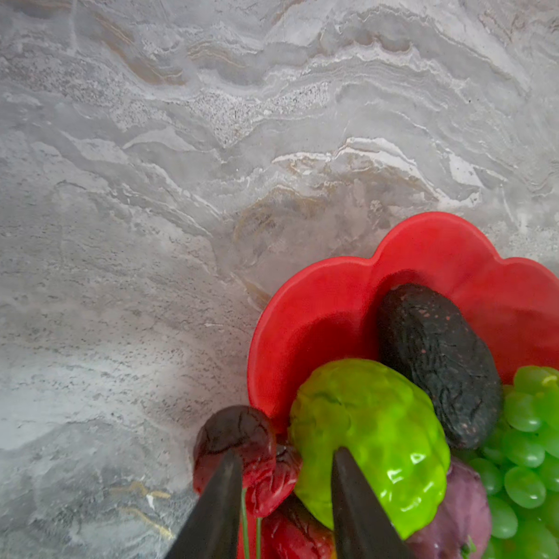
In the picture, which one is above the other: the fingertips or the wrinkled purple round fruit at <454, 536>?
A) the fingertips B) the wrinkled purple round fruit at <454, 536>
A)
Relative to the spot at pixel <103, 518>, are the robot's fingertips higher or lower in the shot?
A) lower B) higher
B)
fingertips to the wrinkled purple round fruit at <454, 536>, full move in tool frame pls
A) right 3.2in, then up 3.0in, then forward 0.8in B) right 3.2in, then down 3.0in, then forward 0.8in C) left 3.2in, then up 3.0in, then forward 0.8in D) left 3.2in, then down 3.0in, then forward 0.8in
B)
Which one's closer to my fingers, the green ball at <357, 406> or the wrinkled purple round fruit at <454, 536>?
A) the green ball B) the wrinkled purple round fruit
A)
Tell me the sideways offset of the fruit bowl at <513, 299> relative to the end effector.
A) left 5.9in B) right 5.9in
B)
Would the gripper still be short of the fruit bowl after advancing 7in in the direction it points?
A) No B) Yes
A)
